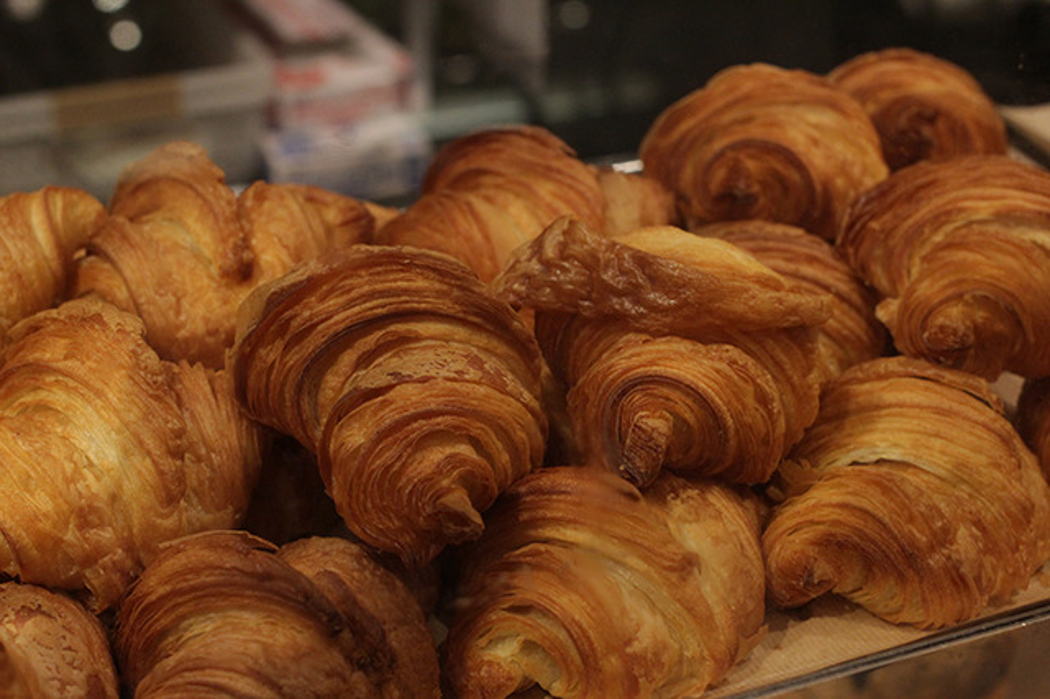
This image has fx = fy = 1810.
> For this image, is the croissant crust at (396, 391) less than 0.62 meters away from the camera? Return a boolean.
true
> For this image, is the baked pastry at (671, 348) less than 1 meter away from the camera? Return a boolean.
true
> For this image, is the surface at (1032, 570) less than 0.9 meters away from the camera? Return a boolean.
true
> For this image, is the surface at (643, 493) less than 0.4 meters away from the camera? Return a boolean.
false
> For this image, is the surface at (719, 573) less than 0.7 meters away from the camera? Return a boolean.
true
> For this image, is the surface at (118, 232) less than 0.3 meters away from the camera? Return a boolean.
false
